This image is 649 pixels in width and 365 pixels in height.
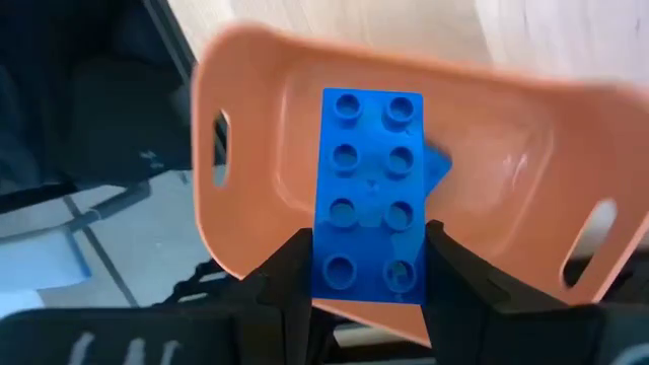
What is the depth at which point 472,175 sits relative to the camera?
203 millimetres

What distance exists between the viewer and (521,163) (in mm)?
192

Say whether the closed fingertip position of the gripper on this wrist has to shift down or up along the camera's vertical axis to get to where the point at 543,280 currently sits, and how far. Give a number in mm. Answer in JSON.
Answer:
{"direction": "down", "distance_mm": 33}

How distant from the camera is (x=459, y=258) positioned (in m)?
0.080

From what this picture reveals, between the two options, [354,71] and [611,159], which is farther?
[354,71]

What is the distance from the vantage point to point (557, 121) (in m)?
0.178

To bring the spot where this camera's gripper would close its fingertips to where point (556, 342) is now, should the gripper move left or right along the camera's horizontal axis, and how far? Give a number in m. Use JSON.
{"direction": "right", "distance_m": 0.020}

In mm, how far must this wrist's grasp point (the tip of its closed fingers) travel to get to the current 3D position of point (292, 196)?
143

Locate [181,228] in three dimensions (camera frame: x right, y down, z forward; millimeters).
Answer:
(-536, 162, 1205)

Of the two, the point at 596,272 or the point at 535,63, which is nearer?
the point at 596,272

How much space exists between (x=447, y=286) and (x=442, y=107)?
0.144 m

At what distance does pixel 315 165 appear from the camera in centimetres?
23.4

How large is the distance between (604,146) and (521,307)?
0.140 metres

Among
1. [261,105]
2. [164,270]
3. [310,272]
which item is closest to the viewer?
[310,272]

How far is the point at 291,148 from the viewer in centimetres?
23.6

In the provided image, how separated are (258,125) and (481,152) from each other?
140 mm

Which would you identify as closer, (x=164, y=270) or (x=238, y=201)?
(x=238, y=201)

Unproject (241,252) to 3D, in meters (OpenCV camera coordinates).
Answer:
(-0.052, 0.042, 0.201)

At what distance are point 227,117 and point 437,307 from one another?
0.152m

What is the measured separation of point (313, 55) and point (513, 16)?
0.367 feet

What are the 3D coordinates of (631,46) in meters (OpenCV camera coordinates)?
(0.149, -0.068, 0.160)

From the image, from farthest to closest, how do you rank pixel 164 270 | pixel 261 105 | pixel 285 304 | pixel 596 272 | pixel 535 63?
1. pixel 164 270
2. pixel 261 105
3. pixel 535 63
4. pixel 596 272
5. pixel 285 304

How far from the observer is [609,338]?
36 millimetres

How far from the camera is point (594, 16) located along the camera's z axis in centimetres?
16.0

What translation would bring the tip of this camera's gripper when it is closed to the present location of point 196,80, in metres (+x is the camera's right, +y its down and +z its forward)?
(-0.073, -0.068, 0.048)

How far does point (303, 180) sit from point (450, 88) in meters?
0.115

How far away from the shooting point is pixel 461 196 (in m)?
0.209
